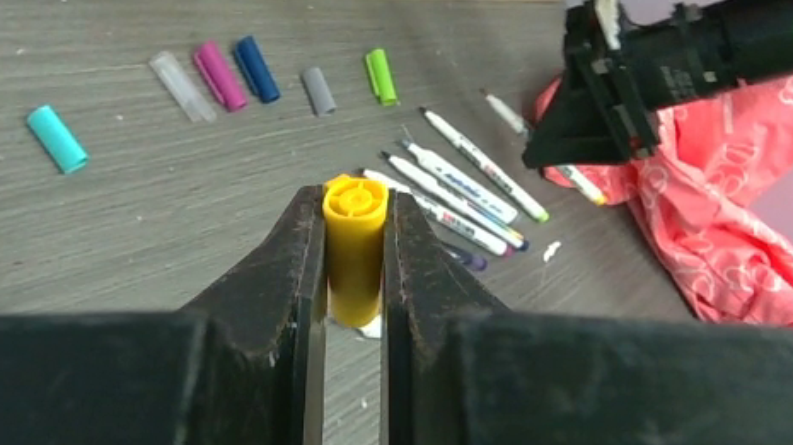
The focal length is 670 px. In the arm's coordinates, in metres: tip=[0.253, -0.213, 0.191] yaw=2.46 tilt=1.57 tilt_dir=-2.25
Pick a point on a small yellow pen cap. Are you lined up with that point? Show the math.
Small yellow pen cap: at (355, 202)
Spot straight below the gripper: (76, 399)
Offset right in the image ≈ -0.011 m (measured parallel to the ground, though from here the point appears right of the landing spot)
Offset up in the image ≈ -0.014 m (measured parallel to the ground, though from here the point appears above the landing spot)
Image right, in the arm's axes = (cos(yaw), sin(yaw)) = (cos(2.46), sin(2.46)) = (-0.777, 0.630)
Image up, in the arm's axes = (-sin(yaw), cos(yaw)) = (-0.630, -0.777)
Move = offset right * image right + offset up * image up = -0.011 * (-0.777, 0.630) + (-0.014) * (-0.630, -0.777) = (0.017, 0.004) m
New position = tip + move = (0.253, -0.213) + (0.017, 0.004) = (0.270, -0.209) m
Distance to move = sqrt(0.017^2 + 0.004^2) = 0.017 m
Lined up (within 0.02 m)? 0.017 < 0.02, so yes
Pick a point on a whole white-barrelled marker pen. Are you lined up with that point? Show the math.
Whole white-barrelled marker pen: at (457, 142)
Spot straight below the gripper: (76, 399)
Offset right in the image ≈ 0.216 m
Offset up in the image ≈ 0.224 m
Image right, in the arm's axes = (cos(yaw), sin(yaw)) = (cos(2.46), sin(2.46)) = (-0.777, 0.630)
Image up, in the arm's axes = (-sin(yaw), cos(yaw)) = (-0.630, -0.777)
Move = offset right * image right + offset up * image up = 0.216 * (-0.777, 0.630) + 0.224 * (-0.630, -0.777) = (-0.309, -0.038) m
New position = tip + move = (0.253, -0.213) + (-0.309, -0.038) = (-0.056, -0.251) m
Distance to move = sqrt((-0.309)^2 + (-0.038)^2) = 0.311 m
Lined up (within 0.02 m)? 0.311 >= 0.02, so no
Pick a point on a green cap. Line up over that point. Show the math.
Green cap: at (379, 70)
Spot straight below the gripper: (76, 399)
Offset right in the image ≈ 0.139 m
Offset up in the image ≈ 0.248 m
Image right, in the arm's axes = (cos(yaw), sin(yaw)) = (cos(2.46), sin(2.46)) = (-0.777, 0.630)
Image up, in the arm's axes = (-sin(yaw), cos(yaw)) = (-0.630, -0.777)
Move = offset right * image right + offset up * image up = 0.139 * (-0.777, 0.630) + 0.248 * (-0.630, -0.777) = (-0.264, -0.105) m
New position = tip + move = (0.253, -0.213) + (-0.264, -0.105) = (-0.011, -0.318) m
Distance to move = sqrt((-0.264)^2 + (-0.105)^2) = 0.284 m
Lined up already (within 0.02 m)? 0.284 >= 0.02, so no
